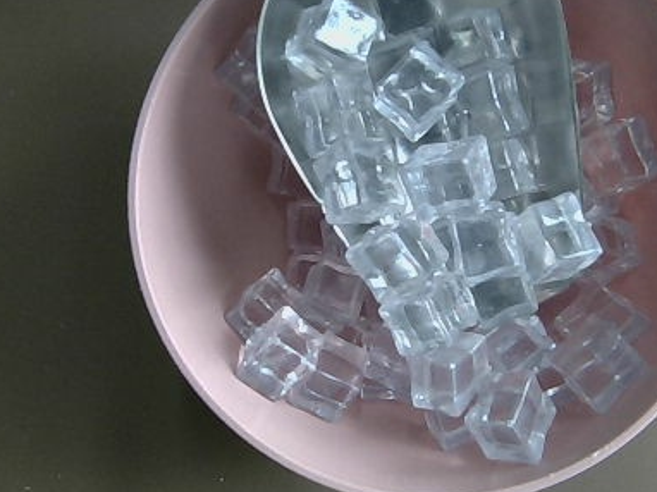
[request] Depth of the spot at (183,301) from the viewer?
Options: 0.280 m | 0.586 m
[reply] 0.280 m
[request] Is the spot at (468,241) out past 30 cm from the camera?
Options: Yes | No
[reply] No
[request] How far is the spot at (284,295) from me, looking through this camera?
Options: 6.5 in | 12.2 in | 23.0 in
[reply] 12.2 in
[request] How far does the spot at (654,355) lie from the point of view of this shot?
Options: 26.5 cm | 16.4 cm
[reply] 26.5 cm
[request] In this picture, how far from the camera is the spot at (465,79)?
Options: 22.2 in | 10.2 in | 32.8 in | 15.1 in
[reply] 10.2 in
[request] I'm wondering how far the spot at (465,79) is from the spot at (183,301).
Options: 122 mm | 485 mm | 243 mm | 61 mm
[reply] 122 mm
